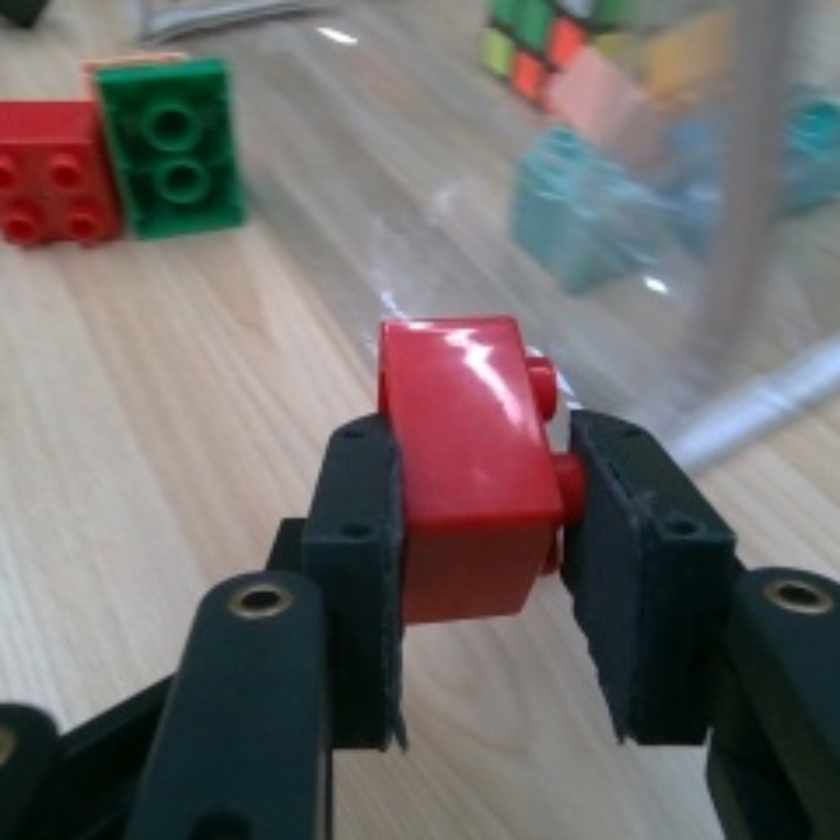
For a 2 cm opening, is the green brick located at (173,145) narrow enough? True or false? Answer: false
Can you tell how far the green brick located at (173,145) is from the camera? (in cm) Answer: 19.7 cm
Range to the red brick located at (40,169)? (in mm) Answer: 193 mm
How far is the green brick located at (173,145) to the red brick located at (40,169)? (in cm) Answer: 3.4 cm
